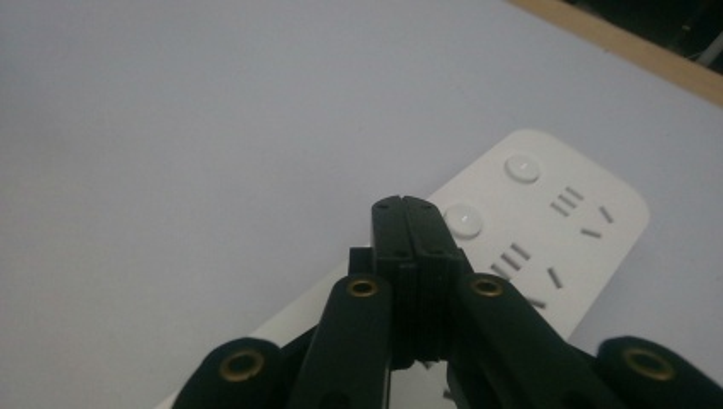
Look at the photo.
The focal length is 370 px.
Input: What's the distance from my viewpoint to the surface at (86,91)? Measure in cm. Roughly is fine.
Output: Somewhere near 21 centimetres.
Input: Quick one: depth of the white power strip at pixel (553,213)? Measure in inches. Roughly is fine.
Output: 6 inches from the camera.
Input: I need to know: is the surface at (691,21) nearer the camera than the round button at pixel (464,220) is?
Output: no
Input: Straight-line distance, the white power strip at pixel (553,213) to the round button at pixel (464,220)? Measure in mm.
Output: I'd say 38 millimetres.
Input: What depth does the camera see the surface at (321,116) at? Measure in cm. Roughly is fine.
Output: Approximately 22 centimetres.
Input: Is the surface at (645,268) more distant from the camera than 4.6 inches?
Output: yes
